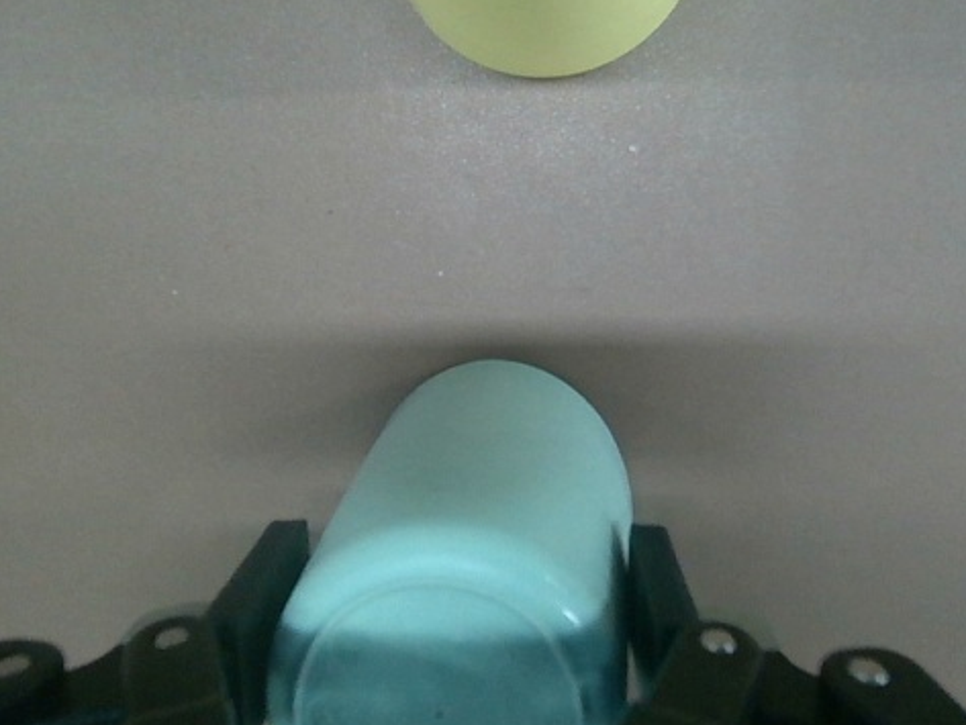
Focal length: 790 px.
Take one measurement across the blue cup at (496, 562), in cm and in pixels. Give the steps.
True size ≈ 5.4 cm
Opposite edges: (311, 562), (623, 562)
Size in the image = 623 - 311 = 312 px
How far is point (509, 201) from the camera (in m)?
0.195
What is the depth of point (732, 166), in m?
0.191
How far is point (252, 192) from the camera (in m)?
0.199
